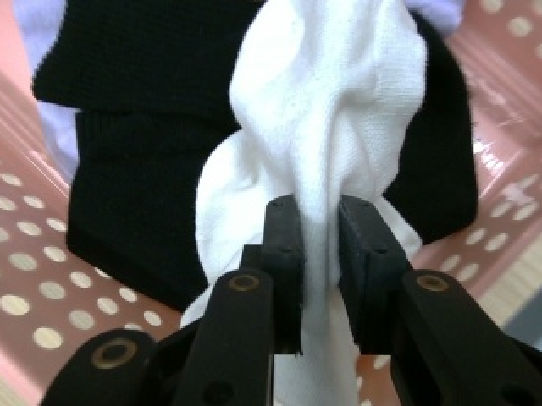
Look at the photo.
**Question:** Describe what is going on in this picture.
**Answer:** A black two-jawed gripper is closed around a piece of white knit fabric that looks like a sock. Beneath it are black knit items and some pale purple fabric, all lying in a pink basket with holes. A bit of light wood-like surface shows at the edges.

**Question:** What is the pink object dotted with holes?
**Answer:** It is a plastic basket.

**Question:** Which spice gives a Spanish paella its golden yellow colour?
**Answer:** Saffron

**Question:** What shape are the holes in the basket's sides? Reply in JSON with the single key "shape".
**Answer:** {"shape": "round"}

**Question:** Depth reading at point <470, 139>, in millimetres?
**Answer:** 153 mm from the camera.

